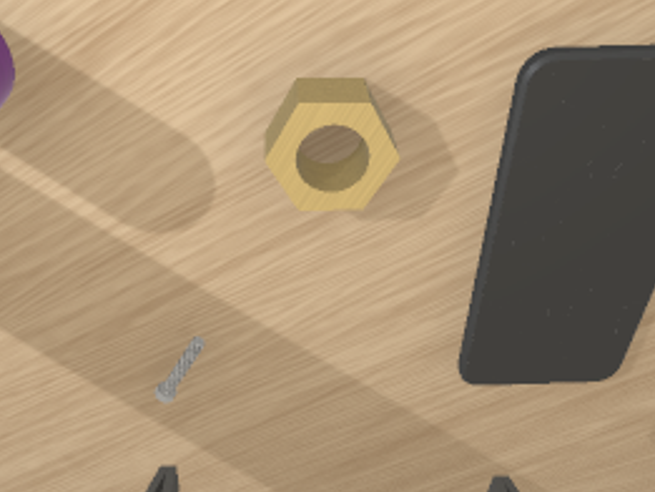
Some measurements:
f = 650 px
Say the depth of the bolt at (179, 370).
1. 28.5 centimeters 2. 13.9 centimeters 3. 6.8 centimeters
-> 1
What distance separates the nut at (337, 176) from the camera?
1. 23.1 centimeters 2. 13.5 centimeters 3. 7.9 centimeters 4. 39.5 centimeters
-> 1
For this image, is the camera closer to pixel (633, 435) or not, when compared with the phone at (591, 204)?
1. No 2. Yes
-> 1
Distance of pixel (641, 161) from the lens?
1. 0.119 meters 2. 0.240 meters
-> 2
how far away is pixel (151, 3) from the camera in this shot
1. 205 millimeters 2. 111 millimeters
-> 1
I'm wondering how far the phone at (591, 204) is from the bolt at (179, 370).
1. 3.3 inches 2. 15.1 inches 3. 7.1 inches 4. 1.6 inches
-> 3
